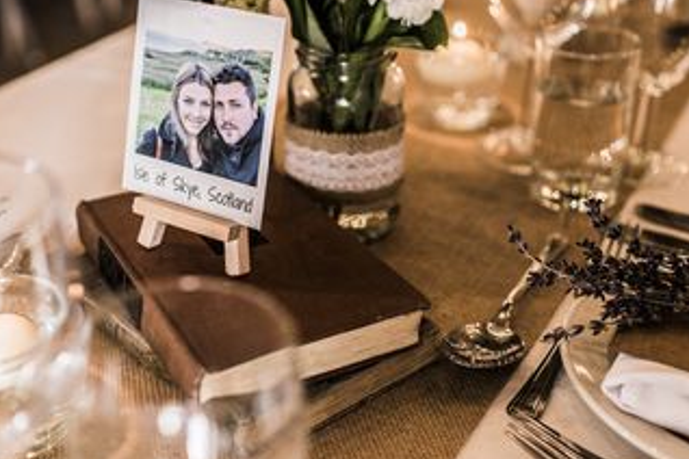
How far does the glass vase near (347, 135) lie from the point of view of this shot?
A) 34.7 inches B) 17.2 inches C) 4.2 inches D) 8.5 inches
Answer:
A
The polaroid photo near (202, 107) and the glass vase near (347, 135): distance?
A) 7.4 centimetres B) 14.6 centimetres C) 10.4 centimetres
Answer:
C
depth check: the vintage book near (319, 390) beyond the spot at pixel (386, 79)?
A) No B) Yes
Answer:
A
